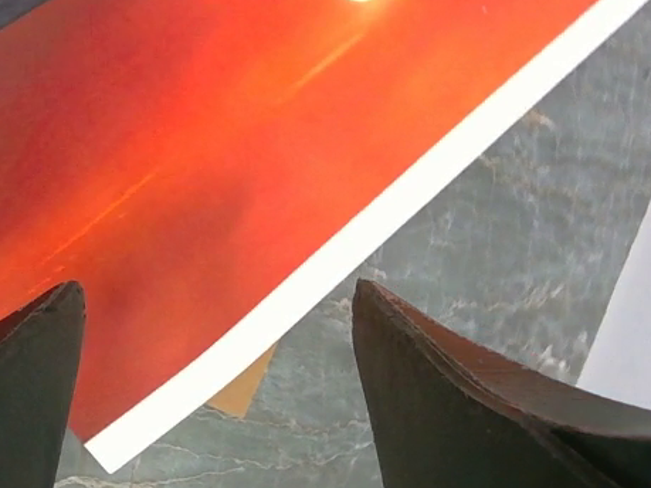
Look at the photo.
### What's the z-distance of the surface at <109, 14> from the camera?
20.0 centimetres

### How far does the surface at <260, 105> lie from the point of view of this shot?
23.4 centimetres

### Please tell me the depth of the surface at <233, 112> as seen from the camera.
22.8 centimetres

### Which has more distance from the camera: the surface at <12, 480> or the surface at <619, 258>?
The surface at <619, 258>

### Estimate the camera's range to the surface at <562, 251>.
33.2 centimetres

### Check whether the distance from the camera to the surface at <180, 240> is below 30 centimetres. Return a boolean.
True

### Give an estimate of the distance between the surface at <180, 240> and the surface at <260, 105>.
6.0 centimetres

